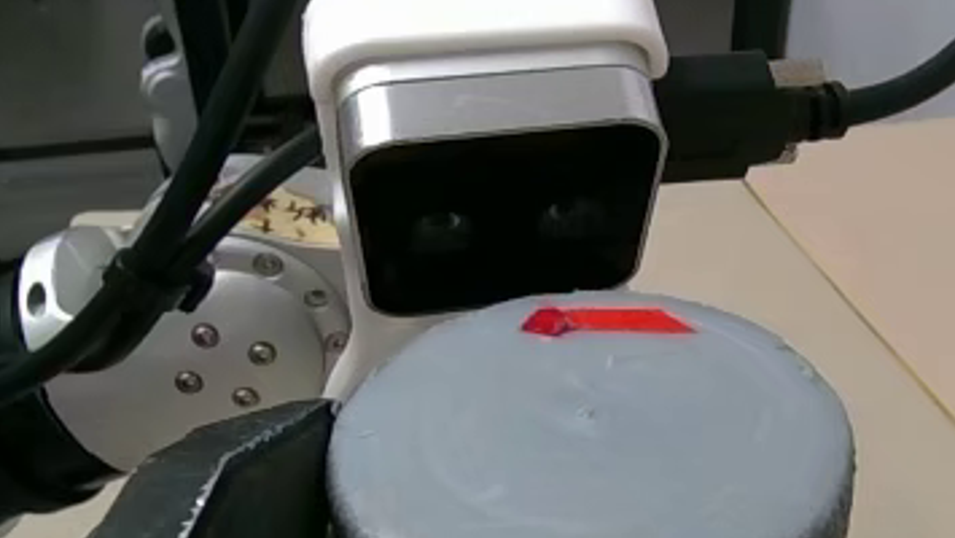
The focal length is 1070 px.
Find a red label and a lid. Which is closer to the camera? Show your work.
Red label: at (547, 321), depth ≈ 10.9 cm
Lid: at (590, 490), depth ≈ 8.5 cm
Depths: 8.5 < 10.9
Closer: lid
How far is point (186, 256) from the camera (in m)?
0.156
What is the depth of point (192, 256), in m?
0.157
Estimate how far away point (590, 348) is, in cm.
10.3
